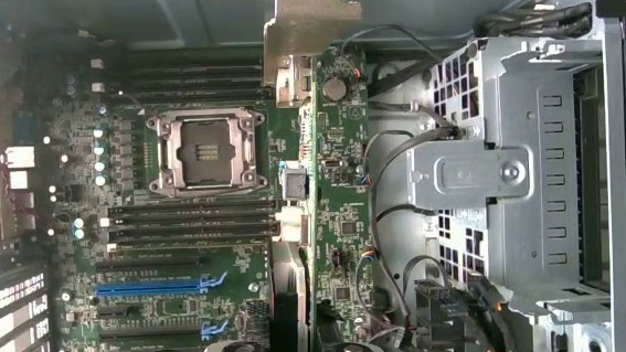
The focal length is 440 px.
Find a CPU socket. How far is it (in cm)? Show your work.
Location: (208, 145)
Edges: (158, 154), (254, 149)
Size in the image = √((254 - 158)² + (154 - 149)²) = 96 px
True size ≈ 8.4 cm
Distance from the camera = focal length × true size / size in the image = 440 × 8.4 / 96 = 38.5 cm
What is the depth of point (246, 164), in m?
0.380
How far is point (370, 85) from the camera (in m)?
0.397
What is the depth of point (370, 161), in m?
0.391
